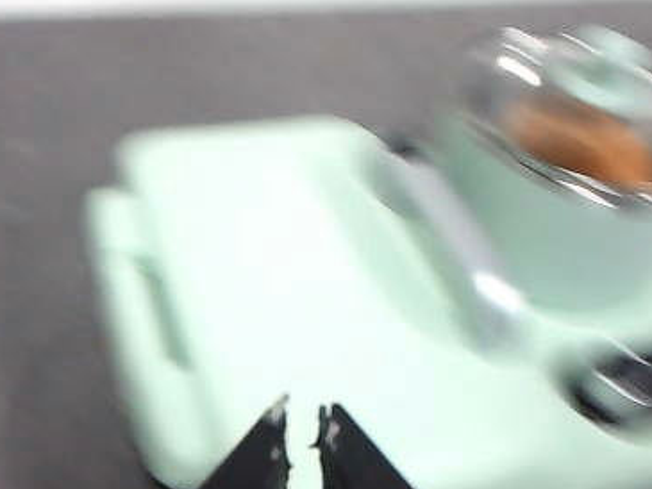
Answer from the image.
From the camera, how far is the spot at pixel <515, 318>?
It's 38.2 cm away.
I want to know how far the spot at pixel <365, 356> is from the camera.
The camera is 38.2 cm from the spot at pixel <365, 356>.
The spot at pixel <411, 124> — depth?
Somewhere near 69.7 cm.
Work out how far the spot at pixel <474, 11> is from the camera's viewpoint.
About 86.8 cm.
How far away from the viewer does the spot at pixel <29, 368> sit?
Roughly 45.4 cm.
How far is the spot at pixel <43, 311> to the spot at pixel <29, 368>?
Straight line: 4.3 cm.
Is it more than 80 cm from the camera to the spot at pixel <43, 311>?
No.
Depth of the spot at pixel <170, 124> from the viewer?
Around 64.4 cm.
